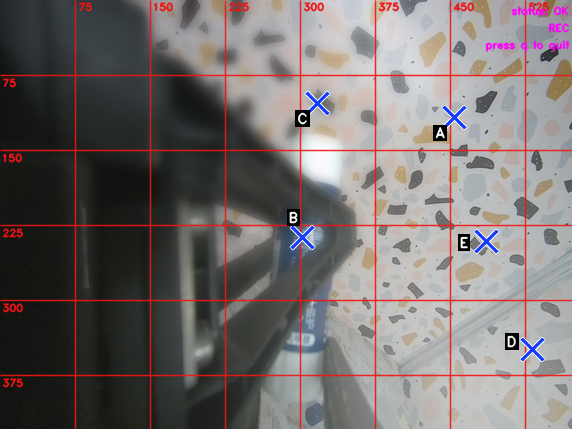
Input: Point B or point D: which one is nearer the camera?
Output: point B
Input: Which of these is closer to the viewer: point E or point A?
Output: point A
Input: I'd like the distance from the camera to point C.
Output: 516mm
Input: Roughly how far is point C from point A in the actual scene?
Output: 286mm
